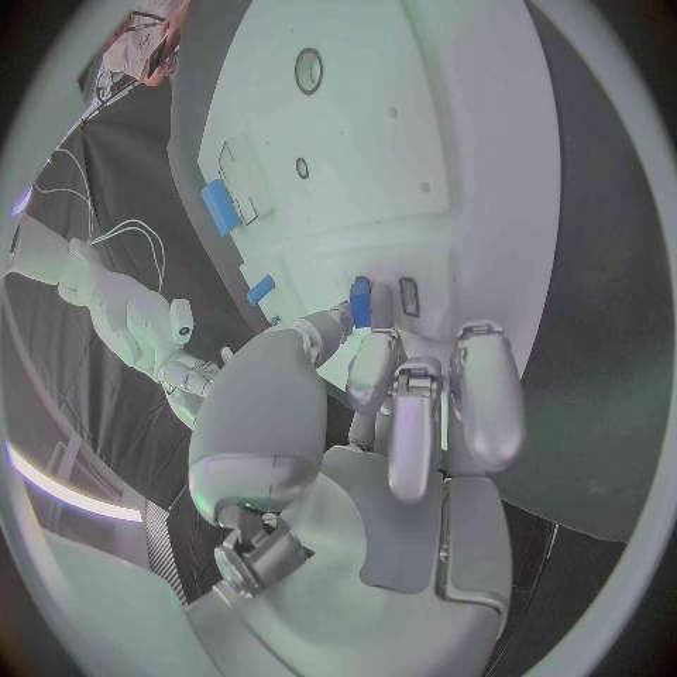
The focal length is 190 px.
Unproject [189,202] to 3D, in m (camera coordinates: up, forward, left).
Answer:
(0.311, 0.384, 0.434)

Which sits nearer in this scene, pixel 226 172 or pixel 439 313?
pixel 439 313

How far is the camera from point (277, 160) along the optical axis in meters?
0.120

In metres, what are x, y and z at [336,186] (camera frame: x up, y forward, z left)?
(0.075, 0.103, 0.004)

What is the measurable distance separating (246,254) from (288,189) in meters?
0.188

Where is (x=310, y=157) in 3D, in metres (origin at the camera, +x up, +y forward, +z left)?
(0.093, 0.100, 0.021)

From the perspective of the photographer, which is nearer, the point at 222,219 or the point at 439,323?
the point at 439,323

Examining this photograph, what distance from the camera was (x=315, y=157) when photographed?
9.8 cm

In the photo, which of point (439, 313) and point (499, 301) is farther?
point (439, 313)

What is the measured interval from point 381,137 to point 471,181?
4.4 centimetres

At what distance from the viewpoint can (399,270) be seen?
0.111 meters

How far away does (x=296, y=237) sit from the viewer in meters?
0.165

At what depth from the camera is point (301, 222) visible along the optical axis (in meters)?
0.146

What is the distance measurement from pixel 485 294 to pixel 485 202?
0.040m

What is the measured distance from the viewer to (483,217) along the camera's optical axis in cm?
6.7

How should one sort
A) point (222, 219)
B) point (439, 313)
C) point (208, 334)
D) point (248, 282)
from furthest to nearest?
1. point (208, 334)
2. point (248, 282)
3. point (222, 219)
4. point (439, 313)

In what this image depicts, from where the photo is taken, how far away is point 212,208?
0.193 meters

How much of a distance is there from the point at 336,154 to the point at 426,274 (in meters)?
0.075

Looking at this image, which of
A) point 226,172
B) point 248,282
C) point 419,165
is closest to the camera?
point 419,165

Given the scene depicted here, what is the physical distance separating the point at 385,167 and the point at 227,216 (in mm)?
223

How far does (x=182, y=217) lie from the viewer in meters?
0.671

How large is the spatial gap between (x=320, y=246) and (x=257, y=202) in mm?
72

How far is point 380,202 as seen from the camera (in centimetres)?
9.1
